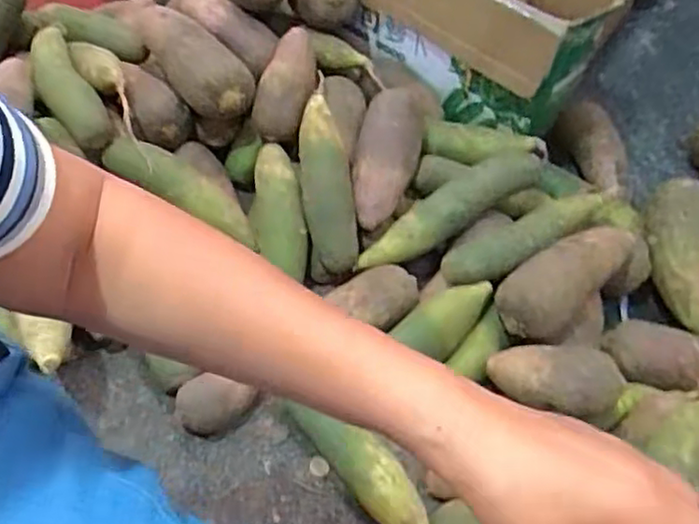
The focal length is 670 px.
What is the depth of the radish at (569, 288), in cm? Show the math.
Opposite edges: (605, 225), (513, 334)
Actual size ≈ 15.1 cm
Size in the image = √((605 − 513)² + (334 − 225)²) = 143 px
Distance = focal length × actual size ÷ size in the image = 670 × 15.1 ÷ 143 = 70.7 cm
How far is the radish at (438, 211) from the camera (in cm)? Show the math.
Opposite edges: (357, 269), (534, 154)
Actual size ≈ 24.7 cm
Size in the image = √((534 − 357)² + (269 − 154)²) = 211 px
Distance = focal length × actual size ÷ size in the image = 670 × 24.7 ÷ 211 = 78.4 cm
